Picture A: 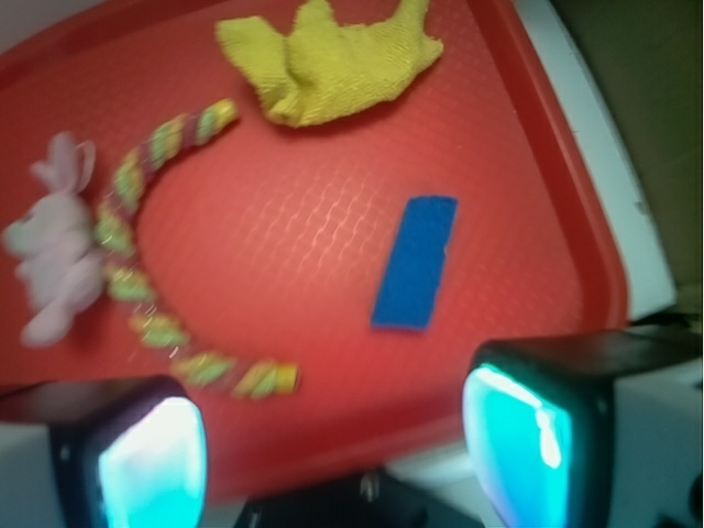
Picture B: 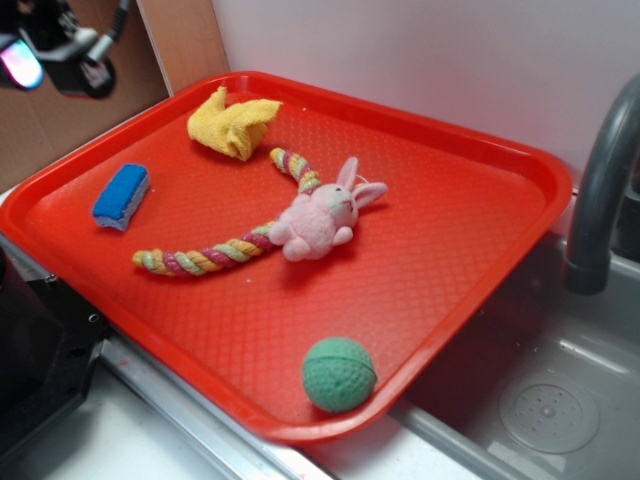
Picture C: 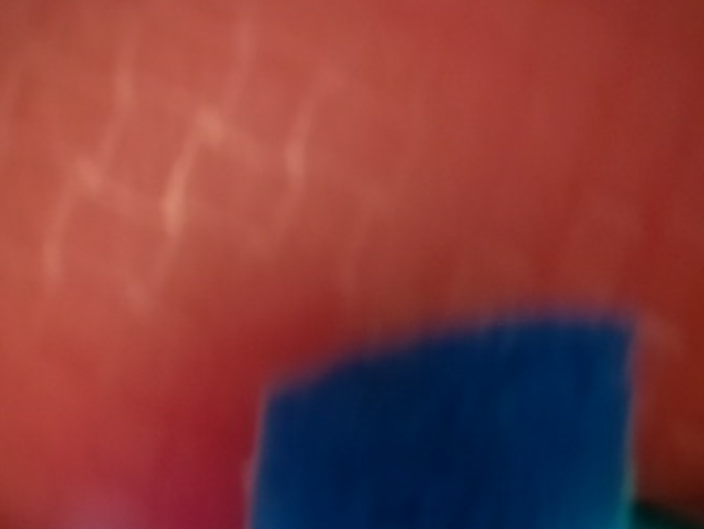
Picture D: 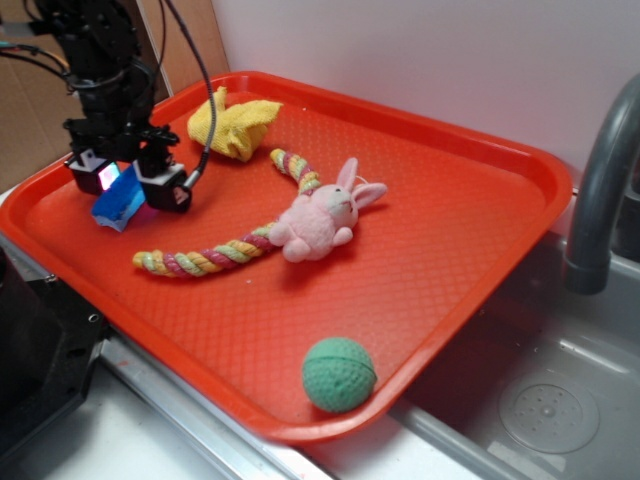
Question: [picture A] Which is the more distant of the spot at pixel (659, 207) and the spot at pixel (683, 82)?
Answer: That's the spot at pixel (659, 207).

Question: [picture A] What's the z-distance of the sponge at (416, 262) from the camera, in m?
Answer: Roughly 0.180m.

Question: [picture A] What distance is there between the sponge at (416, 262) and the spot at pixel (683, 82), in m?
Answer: The distance is about 0.163m.

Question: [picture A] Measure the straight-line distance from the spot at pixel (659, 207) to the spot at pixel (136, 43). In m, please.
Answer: About 0.331m apart.

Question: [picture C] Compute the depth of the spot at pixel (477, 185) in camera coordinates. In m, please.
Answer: Approximately 0.066m.

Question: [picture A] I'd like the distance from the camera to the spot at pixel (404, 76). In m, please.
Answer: Maybe 0.190m.

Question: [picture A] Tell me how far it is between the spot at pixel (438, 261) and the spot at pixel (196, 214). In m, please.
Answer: approx 0.133m

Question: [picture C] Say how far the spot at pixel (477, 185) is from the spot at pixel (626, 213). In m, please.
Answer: The distance is about 0.015m.

